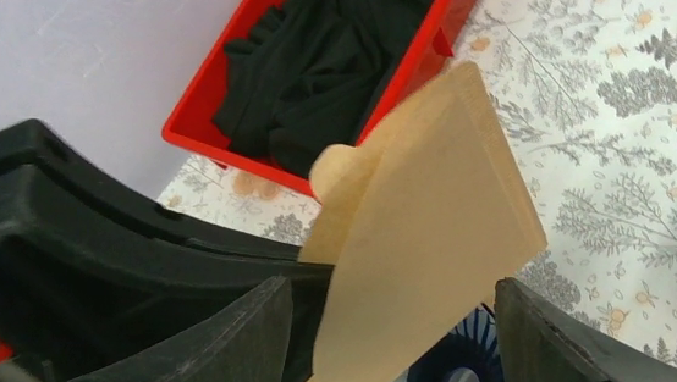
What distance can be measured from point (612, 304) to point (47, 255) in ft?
1.359

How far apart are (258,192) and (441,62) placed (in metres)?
0.264

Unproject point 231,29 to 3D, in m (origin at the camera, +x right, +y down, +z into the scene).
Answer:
(-0.131, -0.201, 0.691)

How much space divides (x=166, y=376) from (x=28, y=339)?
44mm

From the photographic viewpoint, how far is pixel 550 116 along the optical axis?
50.6cm

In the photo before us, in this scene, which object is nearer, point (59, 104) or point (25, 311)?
point (25, 311)

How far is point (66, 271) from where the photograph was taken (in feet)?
0.388

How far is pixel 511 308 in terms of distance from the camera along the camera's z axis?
0.396 feet

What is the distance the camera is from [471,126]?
145 mm

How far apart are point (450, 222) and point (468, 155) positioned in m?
0.022

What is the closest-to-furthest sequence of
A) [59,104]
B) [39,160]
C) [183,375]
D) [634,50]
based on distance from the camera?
[183,375]
[39,160]
[634,50]
[59,104]

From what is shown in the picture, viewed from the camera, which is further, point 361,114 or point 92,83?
point 92,83

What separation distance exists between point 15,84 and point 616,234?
0.643 m

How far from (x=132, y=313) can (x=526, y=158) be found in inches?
17.34

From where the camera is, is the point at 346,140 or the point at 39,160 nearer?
the point at 39,160

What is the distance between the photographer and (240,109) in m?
0.641

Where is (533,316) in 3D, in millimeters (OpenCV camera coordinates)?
(40, 26, 104)

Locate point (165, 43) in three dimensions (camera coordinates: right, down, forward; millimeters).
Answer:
(-218, -188, 713)

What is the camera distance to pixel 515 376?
11.6 cm

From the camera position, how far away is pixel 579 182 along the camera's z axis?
0.462 meters

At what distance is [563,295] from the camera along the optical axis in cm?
42.7

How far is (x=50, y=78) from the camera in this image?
2.124ft

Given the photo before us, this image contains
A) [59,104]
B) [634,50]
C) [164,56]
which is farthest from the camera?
[164,56]
